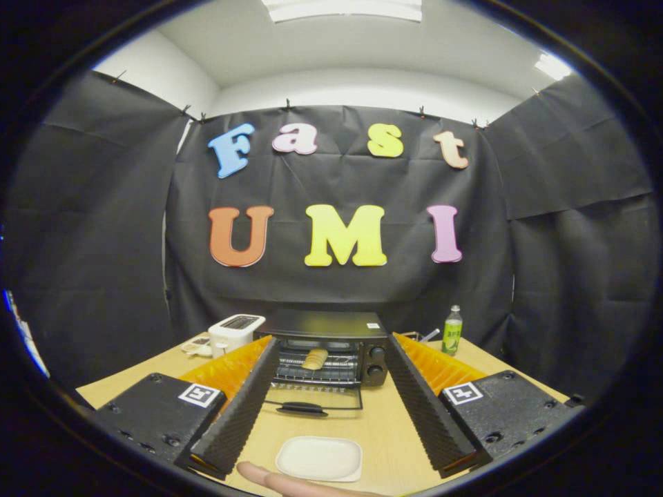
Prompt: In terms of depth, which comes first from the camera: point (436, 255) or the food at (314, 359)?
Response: The food at (314, 359)

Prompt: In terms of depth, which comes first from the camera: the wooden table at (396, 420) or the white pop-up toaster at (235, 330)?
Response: The wooden table

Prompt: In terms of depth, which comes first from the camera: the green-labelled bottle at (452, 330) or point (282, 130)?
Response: The green-labelled bottle at (452, 330)

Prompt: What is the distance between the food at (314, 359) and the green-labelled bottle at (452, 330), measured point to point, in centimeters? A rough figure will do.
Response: 44 centimeters

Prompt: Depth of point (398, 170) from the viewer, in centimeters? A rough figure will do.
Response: 103 centimeters

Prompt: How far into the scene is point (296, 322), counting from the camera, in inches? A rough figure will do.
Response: 22 inches

